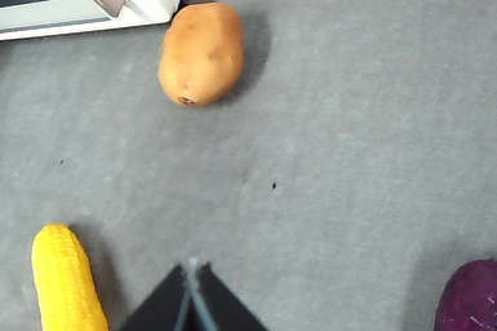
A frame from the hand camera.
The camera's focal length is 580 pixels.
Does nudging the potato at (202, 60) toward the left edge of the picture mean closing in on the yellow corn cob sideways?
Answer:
Yes.
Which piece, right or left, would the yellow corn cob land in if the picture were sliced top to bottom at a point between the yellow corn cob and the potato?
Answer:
Left.
